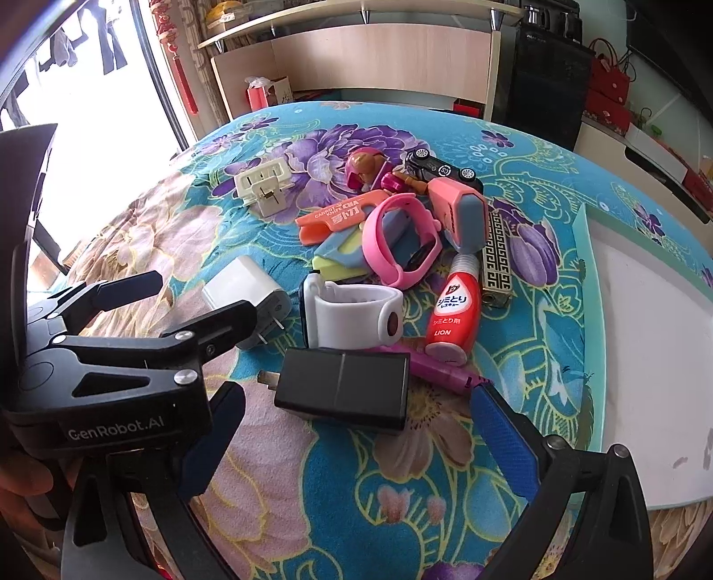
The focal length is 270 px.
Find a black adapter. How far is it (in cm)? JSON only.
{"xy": [355, 387], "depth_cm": 9.6}
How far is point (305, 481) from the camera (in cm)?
11.0
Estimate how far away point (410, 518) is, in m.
0.095
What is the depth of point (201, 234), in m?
0.214
